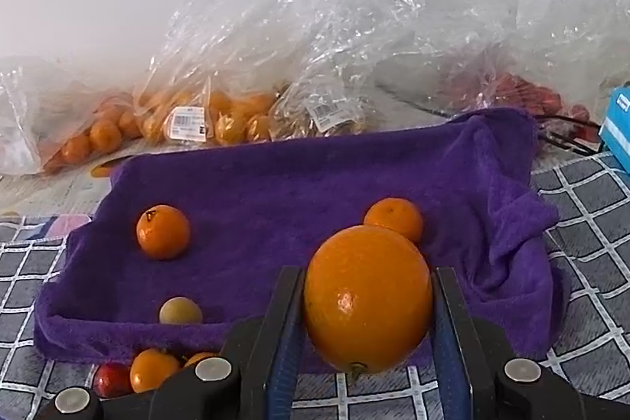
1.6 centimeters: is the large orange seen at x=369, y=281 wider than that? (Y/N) Y
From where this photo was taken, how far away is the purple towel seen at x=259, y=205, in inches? Close to 15.5 inches.
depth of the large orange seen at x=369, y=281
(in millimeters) About 100 millimeters from the camera.
